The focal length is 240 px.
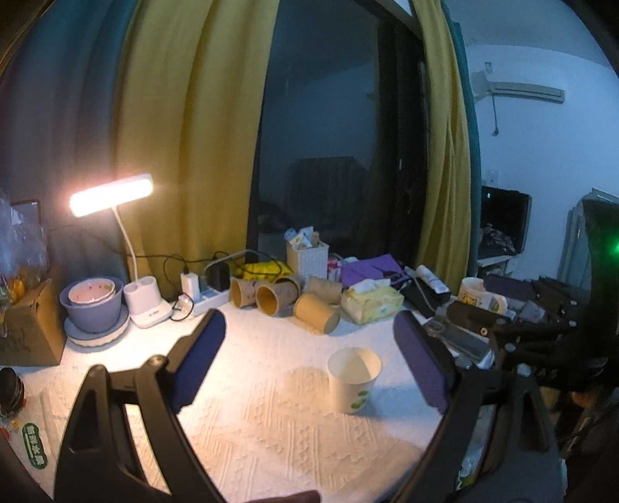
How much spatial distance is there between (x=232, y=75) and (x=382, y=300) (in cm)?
62.6

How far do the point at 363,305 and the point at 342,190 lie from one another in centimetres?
66.2

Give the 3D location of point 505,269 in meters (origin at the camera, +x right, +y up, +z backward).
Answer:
(1.355, -0.135, -1.186)

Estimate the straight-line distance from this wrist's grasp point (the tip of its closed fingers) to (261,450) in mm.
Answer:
231

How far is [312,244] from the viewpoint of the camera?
2.228 ft

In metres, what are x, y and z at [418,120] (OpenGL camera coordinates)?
(0.600, 0.700, -1.038)

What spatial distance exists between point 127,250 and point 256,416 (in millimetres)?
424

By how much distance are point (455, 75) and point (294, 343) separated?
1.512 metres

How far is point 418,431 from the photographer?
22.6cm

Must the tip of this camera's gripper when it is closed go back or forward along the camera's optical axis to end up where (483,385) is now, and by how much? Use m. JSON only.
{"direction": "back", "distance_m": 0.074}

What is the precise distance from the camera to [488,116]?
1372mm

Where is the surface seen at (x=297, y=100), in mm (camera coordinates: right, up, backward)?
(-35, 554, -749)

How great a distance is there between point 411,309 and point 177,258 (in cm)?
58.1

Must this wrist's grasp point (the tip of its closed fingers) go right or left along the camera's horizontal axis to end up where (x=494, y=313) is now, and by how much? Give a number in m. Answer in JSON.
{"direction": "right", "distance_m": 0.128}

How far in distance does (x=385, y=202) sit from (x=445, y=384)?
1238mm

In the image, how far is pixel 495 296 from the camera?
43.5 centimetres

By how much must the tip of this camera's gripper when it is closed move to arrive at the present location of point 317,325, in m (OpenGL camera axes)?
(0.021, -0.114, -0.323)

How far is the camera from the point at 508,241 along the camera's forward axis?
120.9cm

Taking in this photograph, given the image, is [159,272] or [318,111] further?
[318,111]

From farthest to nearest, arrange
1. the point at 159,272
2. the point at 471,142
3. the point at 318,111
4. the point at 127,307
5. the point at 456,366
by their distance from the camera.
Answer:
the point at 471,142
the point at 318,111
the point at 159,272
the point at 127,307
the point at 456,366

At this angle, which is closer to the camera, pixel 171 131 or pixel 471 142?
pixel 171 131

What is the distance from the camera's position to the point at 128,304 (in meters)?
0.414

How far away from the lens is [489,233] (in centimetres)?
132.4

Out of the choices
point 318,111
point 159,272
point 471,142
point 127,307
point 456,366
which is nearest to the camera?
point 456,366

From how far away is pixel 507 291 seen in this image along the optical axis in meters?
0.162

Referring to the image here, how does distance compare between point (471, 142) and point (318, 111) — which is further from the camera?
point (471, 142)

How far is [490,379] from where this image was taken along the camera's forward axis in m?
0.058
